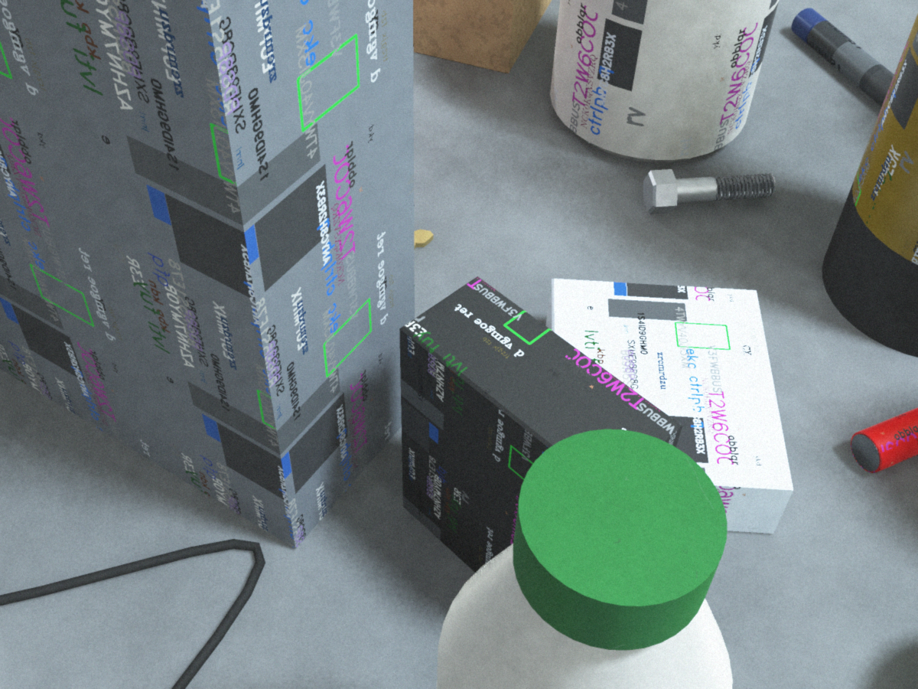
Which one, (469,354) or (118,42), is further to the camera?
(469,354)

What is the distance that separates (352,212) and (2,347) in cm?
15.9

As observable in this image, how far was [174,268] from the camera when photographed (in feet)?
0.850

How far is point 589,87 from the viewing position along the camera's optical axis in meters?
0.443

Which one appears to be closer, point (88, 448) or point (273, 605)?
point (273, 605)

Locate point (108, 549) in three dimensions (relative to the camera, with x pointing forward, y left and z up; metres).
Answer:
(0.327, 0.107, -0.063)

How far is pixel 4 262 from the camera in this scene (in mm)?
313

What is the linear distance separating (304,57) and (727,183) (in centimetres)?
25.5

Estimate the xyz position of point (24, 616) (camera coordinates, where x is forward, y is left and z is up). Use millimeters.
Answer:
(311, 127, -79)

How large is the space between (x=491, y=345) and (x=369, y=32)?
8.3cm

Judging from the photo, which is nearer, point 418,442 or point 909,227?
point 418,442

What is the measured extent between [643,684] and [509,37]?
37.9 cm

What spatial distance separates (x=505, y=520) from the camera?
291 millimetres

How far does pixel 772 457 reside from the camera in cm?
32.6

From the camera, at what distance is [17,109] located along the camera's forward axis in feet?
0.828

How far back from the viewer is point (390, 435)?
35.6cm

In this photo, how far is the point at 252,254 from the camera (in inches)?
9.37
